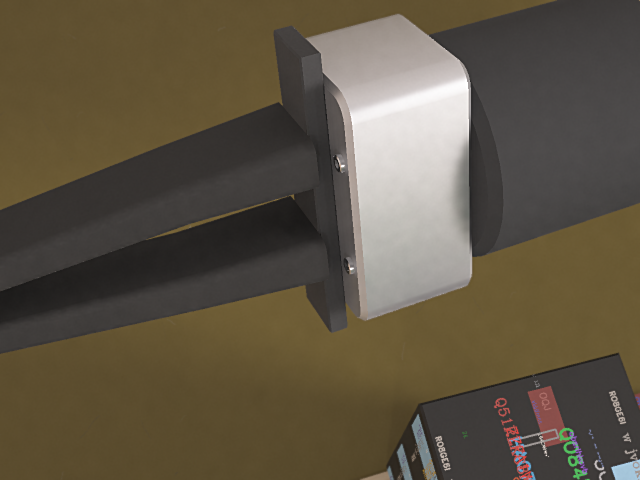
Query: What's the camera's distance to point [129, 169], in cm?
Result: 27.4 cm.
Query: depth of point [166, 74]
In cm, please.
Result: 50.9 cm.
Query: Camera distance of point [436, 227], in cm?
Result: 28.8 cm.
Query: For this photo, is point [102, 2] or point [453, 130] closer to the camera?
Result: Point [453, 130].
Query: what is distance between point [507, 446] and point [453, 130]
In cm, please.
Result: 10.3 cm.
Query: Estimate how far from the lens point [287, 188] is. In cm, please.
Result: 27.2 cm.
